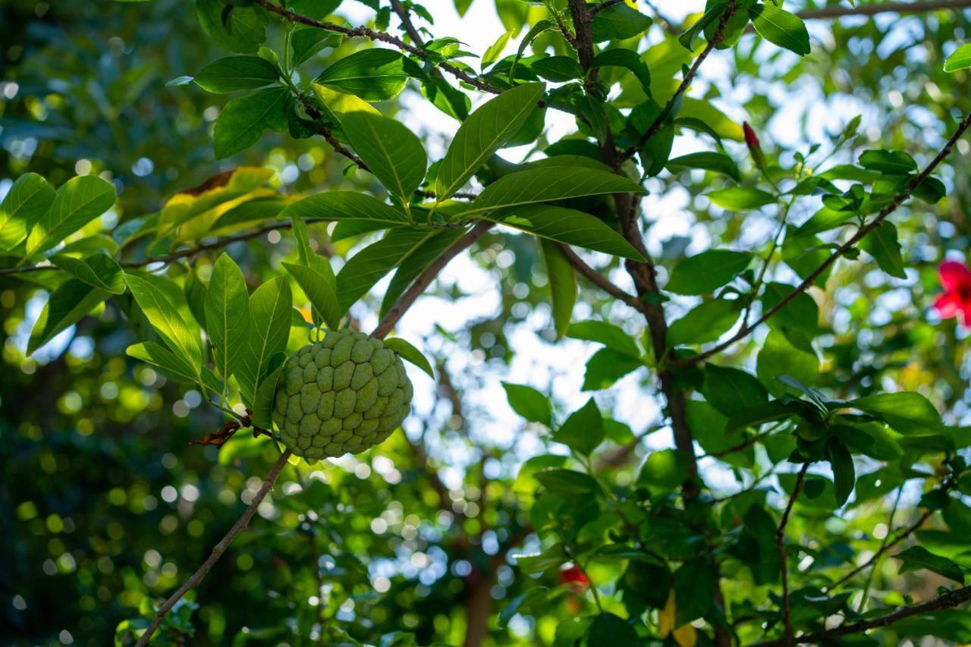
The overall length of the green leaf at x=548, y=186 works out to 0.104 m.
From the image, the width of the unripe green fruit at x=340, y=395 is estimated at 0.083 m.
The z-distance from the camera to the thin twig at x=784, y=557 is 0.863 m.
